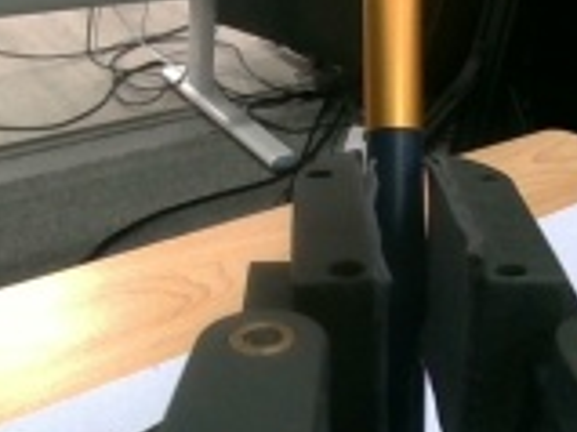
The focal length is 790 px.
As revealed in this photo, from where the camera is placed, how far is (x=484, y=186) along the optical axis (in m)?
0.103

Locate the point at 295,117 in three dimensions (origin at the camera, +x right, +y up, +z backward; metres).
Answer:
(0.022, 0.238, -1.977)

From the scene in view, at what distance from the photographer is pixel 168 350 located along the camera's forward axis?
0.359m

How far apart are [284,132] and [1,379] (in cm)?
158.4

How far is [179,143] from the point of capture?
1.847 metres

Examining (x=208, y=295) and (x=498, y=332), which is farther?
(x=208, y=295)

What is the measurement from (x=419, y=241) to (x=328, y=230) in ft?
0.062

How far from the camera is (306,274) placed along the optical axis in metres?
0.084

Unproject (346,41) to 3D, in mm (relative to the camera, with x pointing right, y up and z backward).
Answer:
(136, 392, -1826)

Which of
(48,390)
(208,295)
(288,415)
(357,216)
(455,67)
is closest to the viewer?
(288,415)

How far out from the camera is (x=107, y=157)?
1754 millimetres

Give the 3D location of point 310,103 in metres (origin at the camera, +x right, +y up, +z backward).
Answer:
(0.060, 0.284, -2.048)

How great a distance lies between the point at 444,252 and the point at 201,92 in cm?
191.1

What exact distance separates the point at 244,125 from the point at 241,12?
0.308 meters

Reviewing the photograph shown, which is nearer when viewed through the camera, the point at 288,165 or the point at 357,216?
the point at 357,216

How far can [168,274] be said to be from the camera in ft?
1.328

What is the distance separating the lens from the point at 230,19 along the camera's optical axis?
6.712 ft

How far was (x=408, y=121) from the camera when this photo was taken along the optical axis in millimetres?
108

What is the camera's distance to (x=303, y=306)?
0.083 metres

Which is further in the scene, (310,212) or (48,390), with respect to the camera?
(48,390)

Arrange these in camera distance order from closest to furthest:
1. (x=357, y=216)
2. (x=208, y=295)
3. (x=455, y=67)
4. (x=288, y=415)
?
(x=288, y=415)
(x=357, y=216)
(x=208, y=295)
(x=455, y=67)

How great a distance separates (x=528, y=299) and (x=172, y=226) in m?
1.500

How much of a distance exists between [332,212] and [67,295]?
0.307 meters
